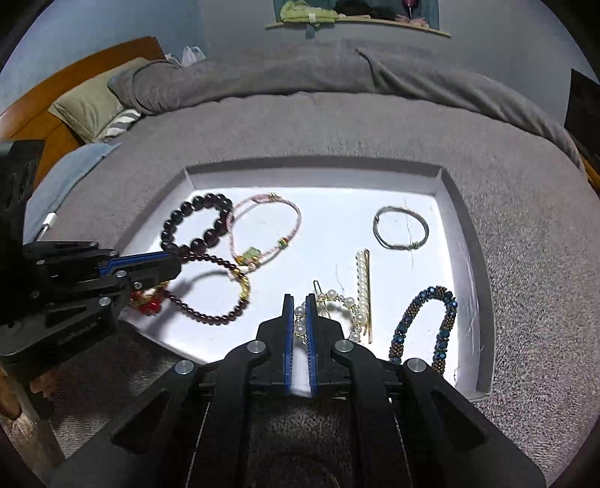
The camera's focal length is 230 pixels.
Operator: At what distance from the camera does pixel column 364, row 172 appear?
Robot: Pixel column 364, row 172 is at a depth of 203 mm.
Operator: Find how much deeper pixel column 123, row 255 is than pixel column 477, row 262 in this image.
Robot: Pixel column 123, row 255 sits deeper in the scene than pixel column 477, row 262, by 70 mm.
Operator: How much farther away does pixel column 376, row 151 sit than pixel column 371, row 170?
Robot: The difference in camera distance, pixel column 376, row 151 minus pixel column 371, row 170, is 68 mm.
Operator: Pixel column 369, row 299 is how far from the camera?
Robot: The camera depth at pixel column 369, row 299 is 142 mm.
